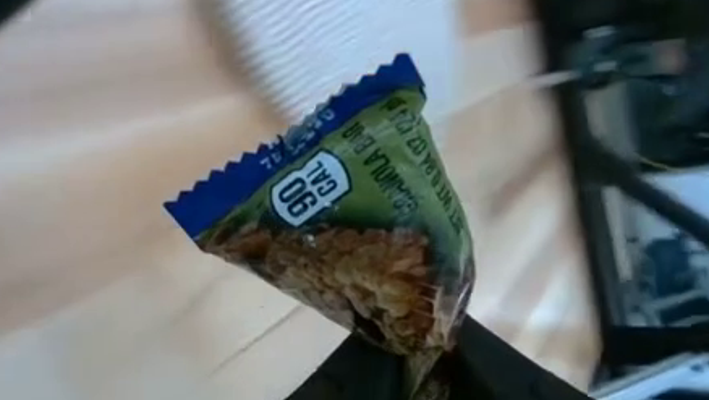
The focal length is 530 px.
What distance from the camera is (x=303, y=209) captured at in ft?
0.28

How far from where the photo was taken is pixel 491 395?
6.6 centimetres

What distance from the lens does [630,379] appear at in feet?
1.70

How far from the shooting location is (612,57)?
0.50 m

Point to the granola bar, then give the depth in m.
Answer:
[342, 235], 0.084 m

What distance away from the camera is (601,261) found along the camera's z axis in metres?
0.56

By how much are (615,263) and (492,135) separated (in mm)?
286

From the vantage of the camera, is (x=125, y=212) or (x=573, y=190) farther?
(x=573, y=190)

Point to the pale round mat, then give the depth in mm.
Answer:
(319, 8), 244 mm

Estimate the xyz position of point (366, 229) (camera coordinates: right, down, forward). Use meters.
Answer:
(0.002, 0.005, 0.085)

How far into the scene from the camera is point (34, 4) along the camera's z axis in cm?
15.7

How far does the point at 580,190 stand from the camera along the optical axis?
550mm

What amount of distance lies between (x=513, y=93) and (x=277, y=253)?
39.5 centimetres

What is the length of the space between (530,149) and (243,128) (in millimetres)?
315

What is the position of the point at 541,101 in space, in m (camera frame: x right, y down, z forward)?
(0.176, -0.092, 0.494)

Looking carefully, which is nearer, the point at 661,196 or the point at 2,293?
the point at 2,293

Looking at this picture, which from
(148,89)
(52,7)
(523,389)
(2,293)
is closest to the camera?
(523,389)

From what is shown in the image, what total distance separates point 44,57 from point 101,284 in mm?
68

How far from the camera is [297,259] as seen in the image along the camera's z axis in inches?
3.32
